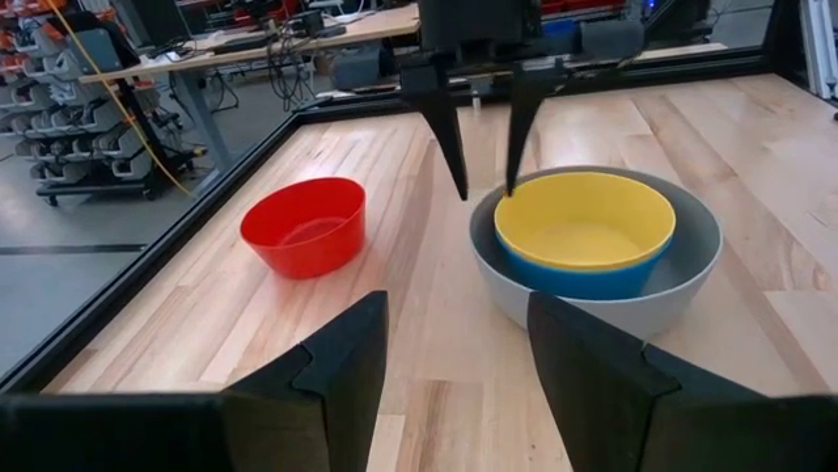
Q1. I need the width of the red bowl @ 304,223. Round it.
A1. ~11 centimeters

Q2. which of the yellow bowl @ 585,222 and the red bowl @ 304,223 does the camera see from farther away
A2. The red bowl

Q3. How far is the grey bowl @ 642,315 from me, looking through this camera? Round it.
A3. ~23 centimeters

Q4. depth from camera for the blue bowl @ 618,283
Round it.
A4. ~26 centimeters

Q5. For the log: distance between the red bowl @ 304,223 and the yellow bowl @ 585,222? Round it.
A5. ~27 centimeters

